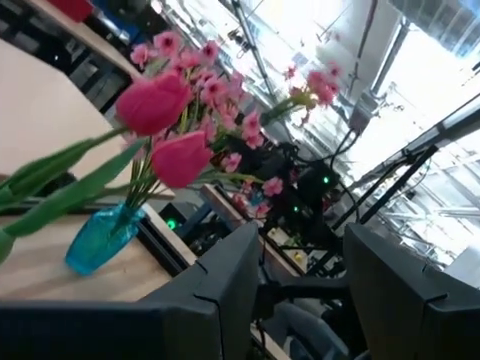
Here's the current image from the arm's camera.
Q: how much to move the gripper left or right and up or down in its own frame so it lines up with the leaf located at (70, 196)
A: 146 mm to the left / 25 mm down
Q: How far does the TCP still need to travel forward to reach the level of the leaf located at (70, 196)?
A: About 99 mm
